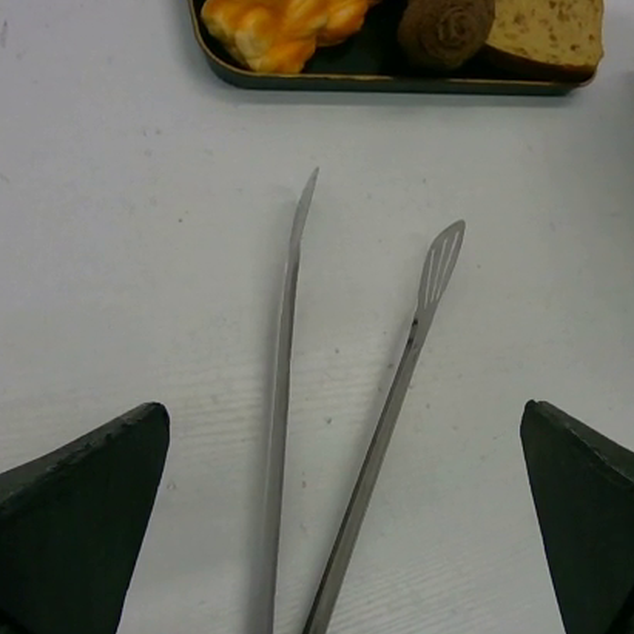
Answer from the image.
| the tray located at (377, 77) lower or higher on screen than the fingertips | higher |
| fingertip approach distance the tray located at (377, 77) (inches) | 11.8 |
